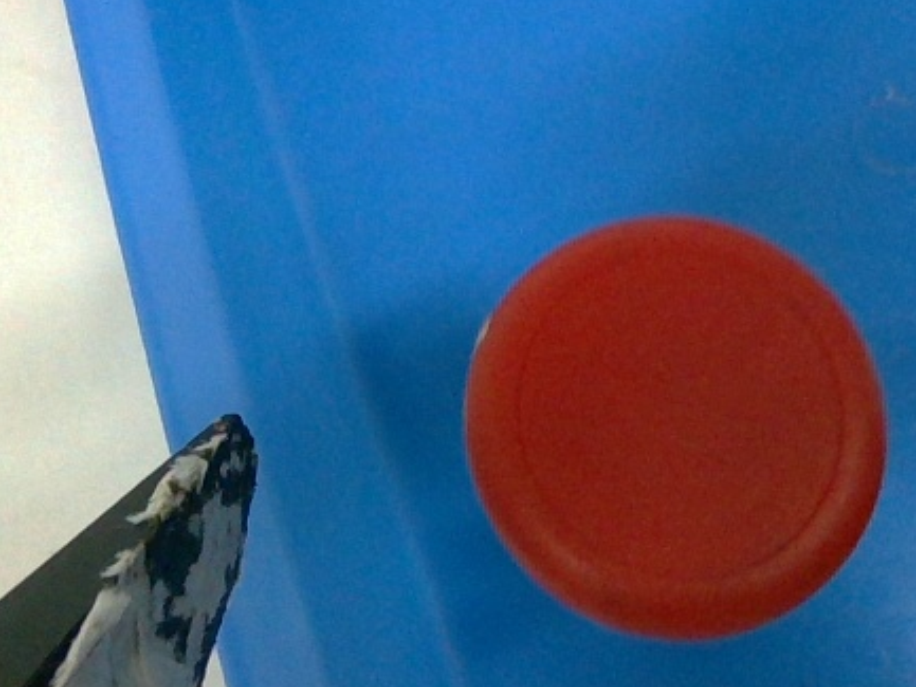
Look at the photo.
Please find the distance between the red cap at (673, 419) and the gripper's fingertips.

2.3 centimetres

